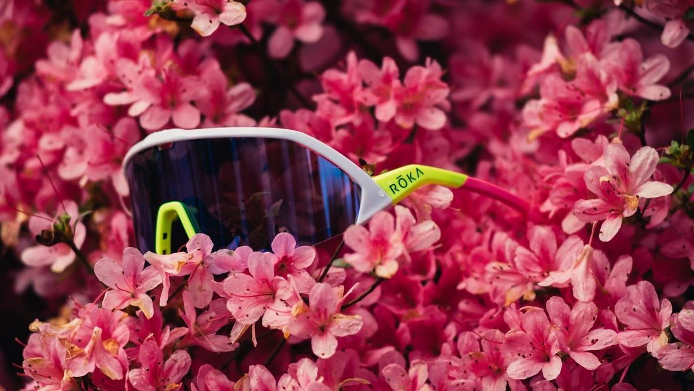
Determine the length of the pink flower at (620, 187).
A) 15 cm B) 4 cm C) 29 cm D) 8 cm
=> B)
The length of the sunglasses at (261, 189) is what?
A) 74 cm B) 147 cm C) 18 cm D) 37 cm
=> C)
